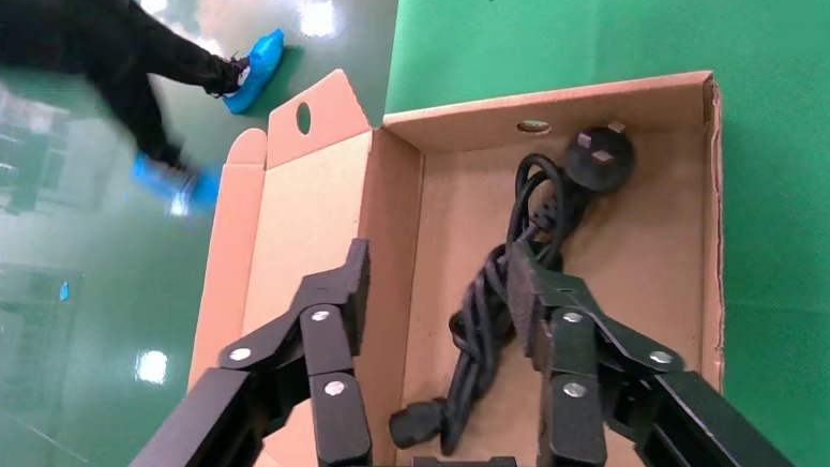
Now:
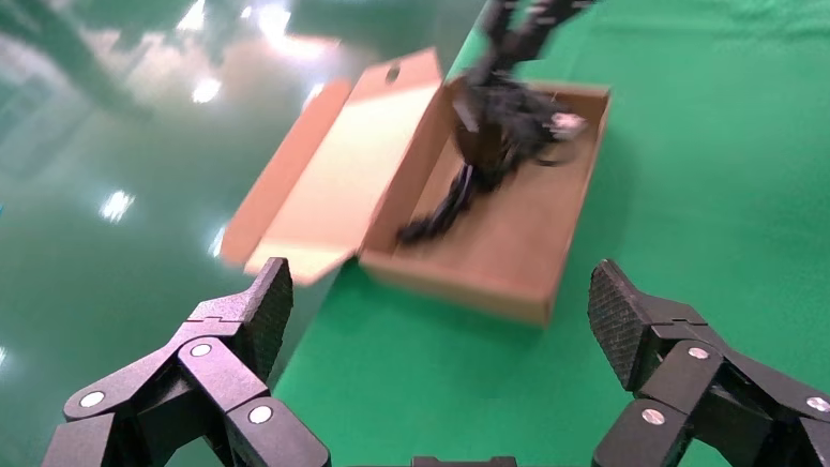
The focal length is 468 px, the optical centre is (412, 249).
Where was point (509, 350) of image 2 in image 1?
out of view
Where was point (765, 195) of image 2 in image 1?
out of view
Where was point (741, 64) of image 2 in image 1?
out of view
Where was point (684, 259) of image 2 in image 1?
out of view
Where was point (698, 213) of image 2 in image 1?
out of view
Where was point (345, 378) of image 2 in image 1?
out of view
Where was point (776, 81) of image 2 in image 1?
out of view
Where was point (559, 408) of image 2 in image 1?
out of view
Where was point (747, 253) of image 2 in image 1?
out of view
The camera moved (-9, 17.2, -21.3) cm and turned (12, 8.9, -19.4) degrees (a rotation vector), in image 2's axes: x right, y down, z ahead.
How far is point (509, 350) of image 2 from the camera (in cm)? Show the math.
In image 1: out of view, so can't triangulate
Estimated depth: about 40.6 cm
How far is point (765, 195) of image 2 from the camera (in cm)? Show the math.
In image 1: out of view, so can't triangulate
Estimated depth: about 41.0 cm
